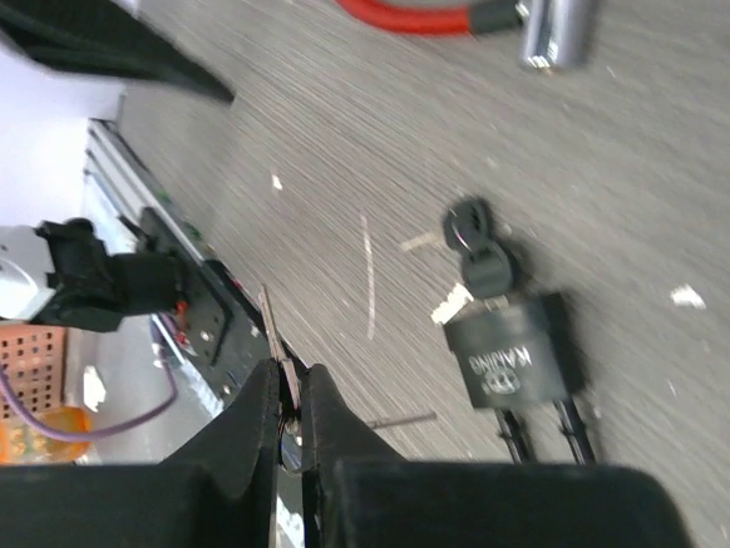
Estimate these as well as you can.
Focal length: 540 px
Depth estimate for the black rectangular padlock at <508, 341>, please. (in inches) 9.6
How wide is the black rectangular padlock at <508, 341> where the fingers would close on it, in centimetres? 5.1
